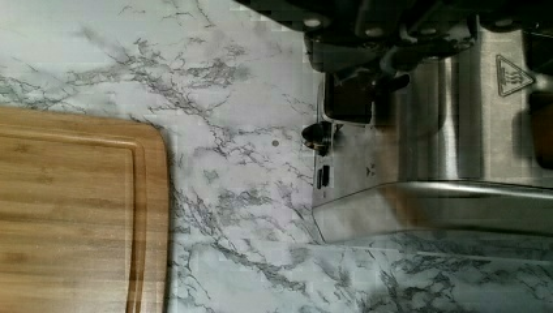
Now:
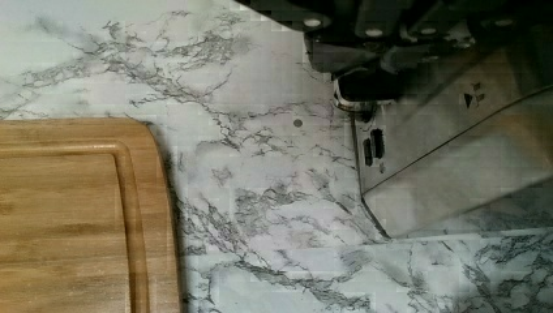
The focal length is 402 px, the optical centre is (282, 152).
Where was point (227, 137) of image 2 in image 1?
[219, 146]
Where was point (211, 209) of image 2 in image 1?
[199, 200]
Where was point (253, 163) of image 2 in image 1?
[236, 170]
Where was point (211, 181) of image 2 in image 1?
[202, 179]
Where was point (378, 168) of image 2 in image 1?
[323, 194]
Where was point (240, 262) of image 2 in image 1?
[214, 243]
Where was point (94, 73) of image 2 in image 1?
[123, 80]
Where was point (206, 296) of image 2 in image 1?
[186, 265]
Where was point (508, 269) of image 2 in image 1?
[414, 279]
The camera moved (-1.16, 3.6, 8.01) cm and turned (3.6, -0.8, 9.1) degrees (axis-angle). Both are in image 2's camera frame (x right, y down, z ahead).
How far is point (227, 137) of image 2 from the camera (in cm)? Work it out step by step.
Match in image 1: (219, 146)
Lens distortion: small
Corrected for the turn = (219, 146) rotated by (-3.6, 0.8, -9.1) degrees = (226, 181)
Parallax in y = 181 - 137 = 44 px
Pixels from centre = 181 - 152 = 29 px
Depth = (focal length × move down - pixels from centre × move ahead) / parallax = (402 × 3.6 - 29 × 8.01) / 44 = (1447.2 - 232.29) / 44 = 1214.91 / 44 = 27.6 cm
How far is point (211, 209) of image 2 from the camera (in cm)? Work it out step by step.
Match in image 1: (199, 200)
Lens distortion: small
Corrected for the turn = (199, 200) rotated by (-3.6, 0.8, -9.1) degrees = (215, 238)
Parallax in y = 238 - 209 = 29 px
Pixels from centre = 238 - 152 = 86 px
Depth = (focal length × move down - pixels from centre × move ahead) / parallax = (402 × 3.6 - 86 × 8.01) / 29 = (1447.2 - 688.86) / 29 = 758.34 / 29 = 26.1 cm
